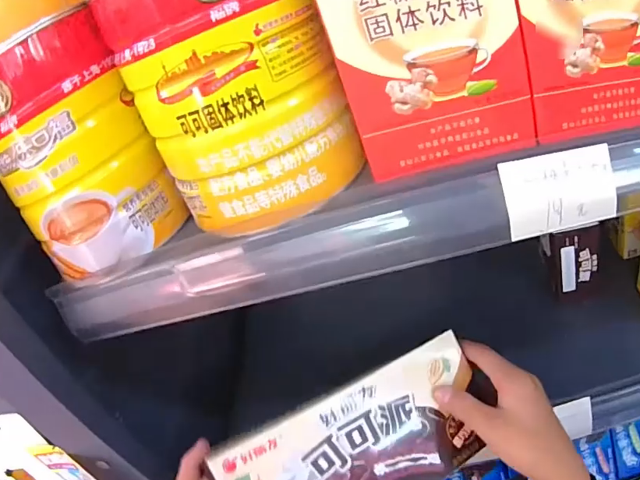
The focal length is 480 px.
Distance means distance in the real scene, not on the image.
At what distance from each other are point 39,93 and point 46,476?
0.388 m

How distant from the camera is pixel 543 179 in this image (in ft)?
0.823

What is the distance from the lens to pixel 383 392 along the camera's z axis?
1.156ft

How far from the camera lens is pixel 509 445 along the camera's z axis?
0.319m

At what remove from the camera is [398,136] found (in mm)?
264

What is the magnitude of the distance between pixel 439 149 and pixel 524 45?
3.08 inches

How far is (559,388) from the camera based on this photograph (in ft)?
2.090

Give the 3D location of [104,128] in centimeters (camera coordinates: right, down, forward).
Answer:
(-13.6, -7.1, 27.6)

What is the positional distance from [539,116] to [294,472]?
11.24 inches

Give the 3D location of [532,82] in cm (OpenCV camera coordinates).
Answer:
(11.7, -9.1, 24.1)

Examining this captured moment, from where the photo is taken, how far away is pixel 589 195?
24.7cm

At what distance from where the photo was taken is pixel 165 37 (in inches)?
8.65

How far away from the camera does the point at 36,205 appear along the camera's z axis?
0.280m

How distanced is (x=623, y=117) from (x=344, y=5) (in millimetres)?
178

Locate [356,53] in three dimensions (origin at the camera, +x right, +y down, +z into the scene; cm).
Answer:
(1.7, -9.7, 23.6)

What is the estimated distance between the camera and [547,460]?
0.303 meters
